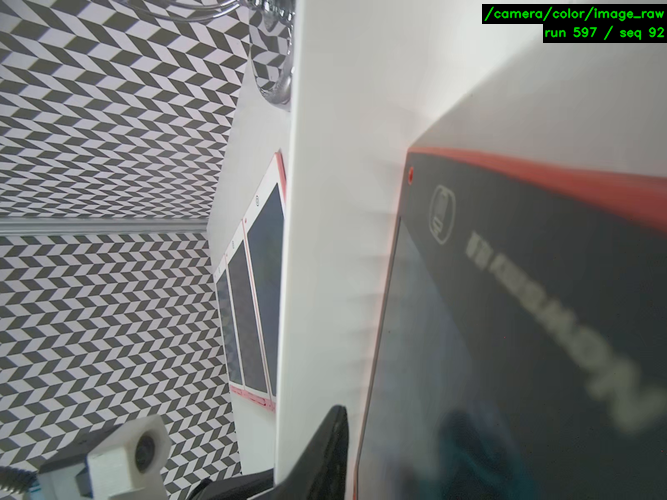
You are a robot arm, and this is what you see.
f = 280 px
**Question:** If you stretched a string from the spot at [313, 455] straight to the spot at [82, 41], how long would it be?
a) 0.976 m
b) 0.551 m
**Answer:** b

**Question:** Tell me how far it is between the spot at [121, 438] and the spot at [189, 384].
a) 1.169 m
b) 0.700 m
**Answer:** b

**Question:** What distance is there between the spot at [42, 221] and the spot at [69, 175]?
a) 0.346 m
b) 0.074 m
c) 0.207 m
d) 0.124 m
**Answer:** c

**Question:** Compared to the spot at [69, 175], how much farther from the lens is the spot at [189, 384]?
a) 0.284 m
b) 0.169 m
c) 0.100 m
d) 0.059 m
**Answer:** b

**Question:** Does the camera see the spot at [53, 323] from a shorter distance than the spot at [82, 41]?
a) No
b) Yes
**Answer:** a

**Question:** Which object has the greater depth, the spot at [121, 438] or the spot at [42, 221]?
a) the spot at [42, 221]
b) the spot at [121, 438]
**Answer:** a

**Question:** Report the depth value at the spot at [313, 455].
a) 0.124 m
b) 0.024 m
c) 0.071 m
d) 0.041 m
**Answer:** c

